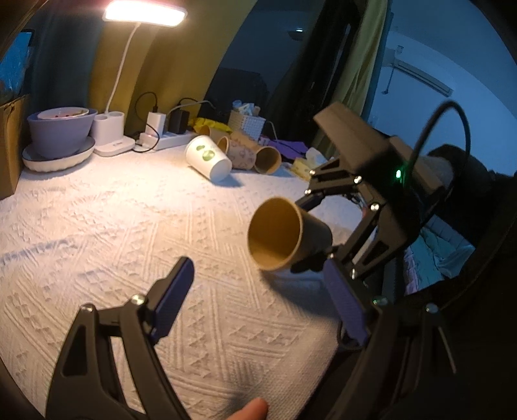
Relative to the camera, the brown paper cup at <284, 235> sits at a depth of 9 inches.
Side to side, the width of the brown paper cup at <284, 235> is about 3 inches.
